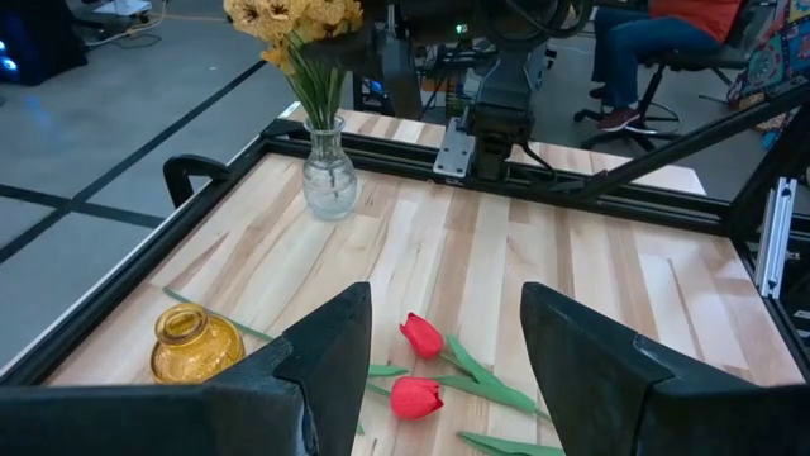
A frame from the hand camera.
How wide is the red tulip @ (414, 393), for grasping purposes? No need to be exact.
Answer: 0.04 metres
